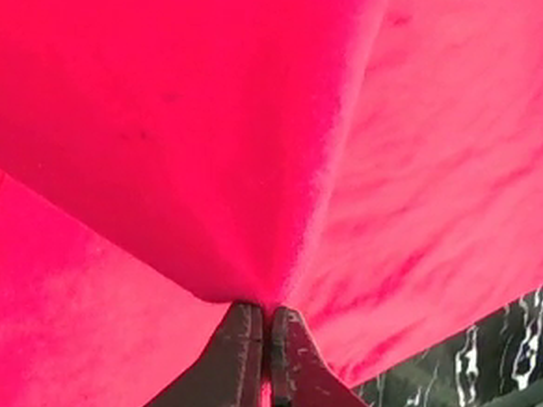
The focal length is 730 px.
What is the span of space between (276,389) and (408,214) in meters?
0.298

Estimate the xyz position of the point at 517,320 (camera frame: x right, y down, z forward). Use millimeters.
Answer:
(163, 77, 475)

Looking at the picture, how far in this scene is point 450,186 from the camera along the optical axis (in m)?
0.399

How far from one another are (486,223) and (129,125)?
0.982 feet

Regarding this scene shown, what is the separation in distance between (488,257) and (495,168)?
0.184ft

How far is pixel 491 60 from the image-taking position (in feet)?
1.286

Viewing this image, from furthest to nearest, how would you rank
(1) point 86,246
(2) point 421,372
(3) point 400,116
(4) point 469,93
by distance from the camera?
(2) point 421,372, (4) point 469,93, (3) point 400,116, (1) point 86,246

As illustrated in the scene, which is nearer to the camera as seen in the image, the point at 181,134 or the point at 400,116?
the point at 181,134

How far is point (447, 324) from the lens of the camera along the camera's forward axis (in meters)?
0.426

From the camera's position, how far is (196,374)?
10.0 centimetres

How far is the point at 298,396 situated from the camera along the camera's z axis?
3.62 inches

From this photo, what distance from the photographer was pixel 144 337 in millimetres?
305

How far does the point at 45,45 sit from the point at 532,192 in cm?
33.8

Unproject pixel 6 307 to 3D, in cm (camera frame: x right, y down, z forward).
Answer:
(-9.6, 3.8, 26.3)

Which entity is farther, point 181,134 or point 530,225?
point 530,225

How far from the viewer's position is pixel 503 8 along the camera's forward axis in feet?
1.269

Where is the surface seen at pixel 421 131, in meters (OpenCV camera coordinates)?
(0.077, -0.037, 0.374)

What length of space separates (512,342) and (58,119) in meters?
0.384

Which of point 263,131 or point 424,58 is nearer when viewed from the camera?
point 263,131

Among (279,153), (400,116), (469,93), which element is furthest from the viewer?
(469,93)

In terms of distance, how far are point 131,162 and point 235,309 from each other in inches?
2.07

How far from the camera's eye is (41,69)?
185 mm

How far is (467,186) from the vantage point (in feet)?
1.334
